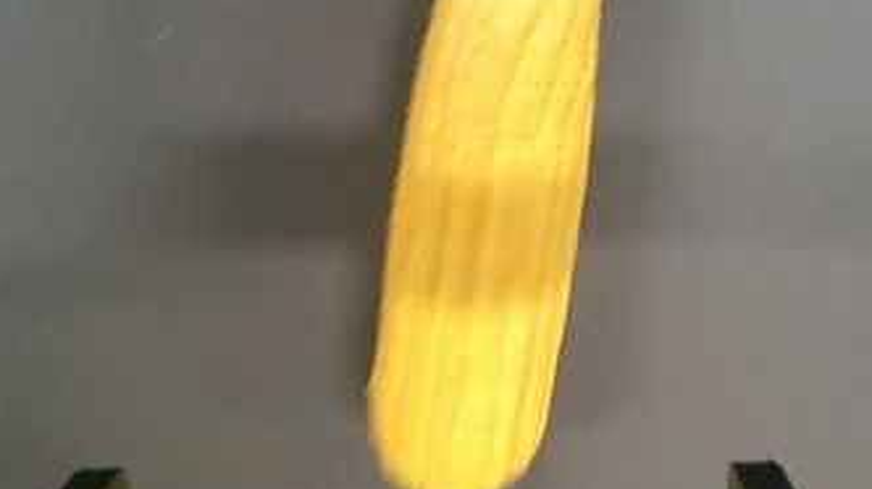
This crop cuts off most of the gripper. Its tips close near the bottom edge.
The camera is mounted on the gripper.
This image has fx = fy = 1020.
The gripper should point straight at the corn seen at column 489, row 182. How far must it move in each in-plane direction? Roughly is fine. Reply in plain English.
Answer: 9 millimetres to the right and 34 millimetres up.
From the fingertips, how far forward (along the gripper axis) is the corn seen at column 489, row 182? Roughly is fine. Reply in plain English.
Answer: 76 millimetres along the approach axis.
